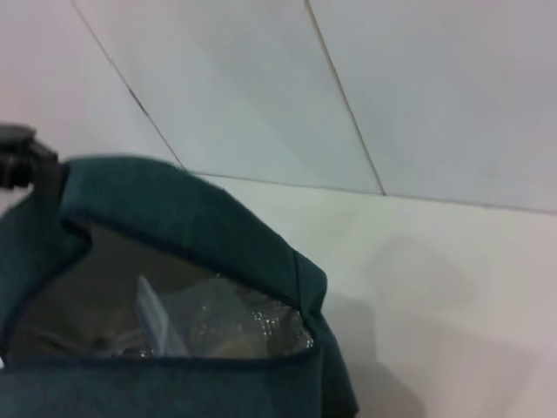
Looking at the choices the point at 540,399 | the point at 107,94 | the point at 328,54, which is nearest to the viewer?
the point at 540,399

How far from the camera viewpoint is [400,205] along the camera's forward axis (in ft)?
1.77

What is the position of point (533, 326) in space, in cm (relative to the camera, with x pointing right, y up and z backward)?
(17.5, -8.1, -37.3)

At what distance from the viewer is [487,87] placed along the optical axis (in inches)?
15.37

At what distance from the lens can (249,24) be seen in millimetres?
490

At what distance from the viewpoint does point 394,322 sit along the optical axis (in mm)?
425

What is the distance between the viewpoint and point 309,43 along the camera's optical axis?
0.46 m

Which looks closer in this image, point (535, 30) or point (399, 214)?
point (535, 30)

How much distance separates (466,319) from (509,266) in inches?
2.36

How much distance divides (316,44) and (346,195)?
0.616 feet

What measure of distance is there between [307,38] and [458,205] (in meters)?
0.21

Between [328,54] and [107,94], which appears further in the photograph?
[107,94]

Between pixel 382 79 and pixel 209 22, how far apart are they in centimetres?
19.0

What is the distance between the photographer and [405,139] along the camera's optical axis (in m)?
0.48

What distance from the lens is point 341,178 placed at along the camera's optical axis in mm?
585

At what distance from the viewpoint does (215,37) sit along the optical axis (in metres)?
0.53

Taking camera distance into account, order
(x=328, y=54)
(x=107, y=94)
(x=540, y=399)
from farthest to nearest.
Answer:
(x=107, y=94) > (x=328, y=54) > (x=540, y=399)

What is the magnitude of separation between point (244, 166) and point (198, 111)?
9.2 cm

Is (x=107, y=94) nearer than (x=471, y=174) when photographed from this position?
No

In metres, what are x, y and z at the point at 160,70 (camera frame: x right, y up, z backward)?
(-0.150, 0.169, -0.640)

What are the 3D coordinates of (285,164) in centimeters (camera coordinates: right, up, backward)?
(0.1, 5.6, -62.9)

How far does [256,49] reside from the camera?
1.671 feet

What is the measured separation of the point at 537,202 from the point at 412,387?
19.4cm
